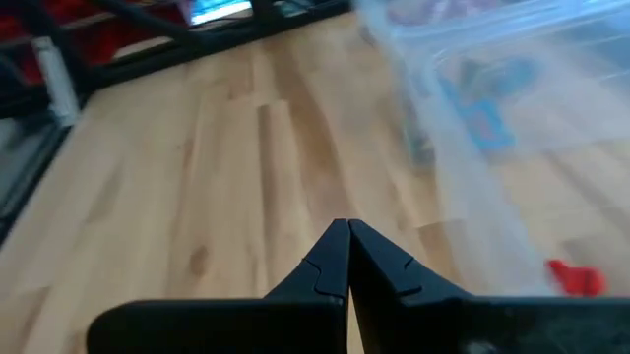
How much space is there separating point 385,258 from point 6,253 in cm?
47.6

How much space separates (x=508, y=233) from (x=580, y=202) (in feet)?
0.214

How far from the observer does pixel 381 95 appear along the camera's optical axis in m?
0.403

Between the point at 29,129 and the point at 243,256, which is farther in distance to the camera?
the point at 29,129

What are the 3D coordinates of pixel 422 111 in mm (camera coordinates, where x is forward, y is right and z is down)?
(366, 116, -75)

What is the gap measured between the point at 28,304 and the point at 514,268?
1.423 feet

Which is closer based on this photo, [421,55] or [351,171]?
[351,171]

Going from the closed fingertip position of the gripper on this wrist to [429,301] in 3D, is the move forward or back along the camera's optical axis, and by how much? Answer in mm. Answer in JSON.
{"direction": "back", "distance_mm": 53}

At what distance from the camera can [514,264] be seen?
23.4 centimetres

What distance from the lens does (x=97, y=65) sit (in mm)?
607

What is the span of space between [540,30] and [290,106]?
0.343 m

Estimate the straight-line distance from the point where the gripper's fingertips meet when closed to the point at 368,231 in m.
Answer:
0.016

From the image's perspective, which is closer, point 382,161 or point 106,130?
point 382,161

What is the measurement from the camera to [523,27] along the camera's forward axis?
432 mm

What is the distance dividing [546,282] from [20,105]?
34.23 inches

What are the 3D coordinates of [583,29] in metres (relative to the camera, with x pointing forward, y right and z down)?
(0.395, 0.325, -0.185)

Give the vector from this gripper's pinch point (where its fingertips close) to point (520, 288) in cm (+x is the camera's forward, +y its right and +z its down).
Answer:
(11.3, 12.9, 5.9)

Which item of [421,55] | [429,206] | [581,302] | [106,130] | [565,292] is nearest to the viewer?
[581,302]

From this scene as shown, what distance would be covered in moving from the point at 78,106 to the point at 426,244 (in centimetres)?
62.7

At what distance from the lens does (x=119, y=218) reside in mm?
359

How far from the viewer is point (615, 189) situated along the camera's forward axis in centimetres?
25.4

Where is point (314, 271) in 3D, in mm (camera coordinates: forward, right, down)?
(68, -1, 20)

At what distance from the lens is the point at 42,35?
1.748ft

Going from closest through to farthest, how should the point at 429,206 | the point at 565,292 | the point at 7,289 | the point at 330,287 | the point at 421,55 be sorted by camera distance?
the point at 330,287, the point at 565,292, the point at 429,206, the point at 7,289, the point at 421,55

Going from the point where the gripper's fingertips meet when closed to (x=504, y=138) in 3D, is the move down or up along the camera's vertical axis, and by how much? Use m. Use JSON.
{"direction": "up", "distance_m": 0.057}

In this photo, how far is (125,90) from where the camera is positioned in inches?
22.91

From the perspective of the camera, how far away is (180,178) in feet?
1.255
